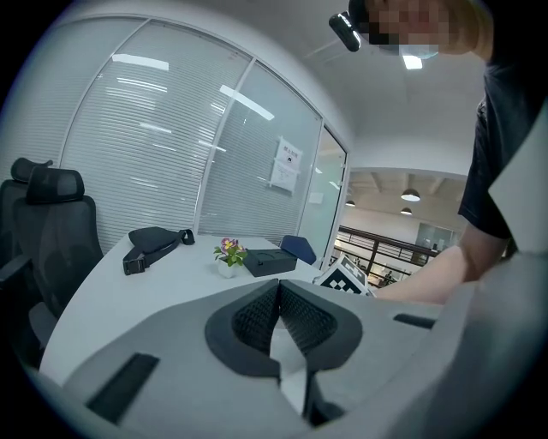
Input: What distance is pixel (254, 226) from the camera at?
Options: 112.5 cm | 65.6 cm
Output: 112.5 cm
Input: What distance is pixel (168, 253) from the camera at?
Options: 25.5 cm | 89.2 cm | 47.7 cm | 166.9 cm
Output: 47.7 cm
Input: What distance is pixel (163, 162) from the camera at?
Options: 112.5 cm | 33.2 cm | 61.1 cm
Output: 61.1 cm
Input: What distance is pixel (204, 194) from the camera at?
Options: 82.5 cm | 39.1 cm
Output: 82.5 cm
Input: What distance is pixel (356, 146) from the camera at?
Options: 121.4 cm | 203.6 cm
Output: 203.6 cm
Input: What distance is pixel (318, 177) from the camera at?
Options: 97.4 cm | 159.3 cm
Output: 159.3 cm
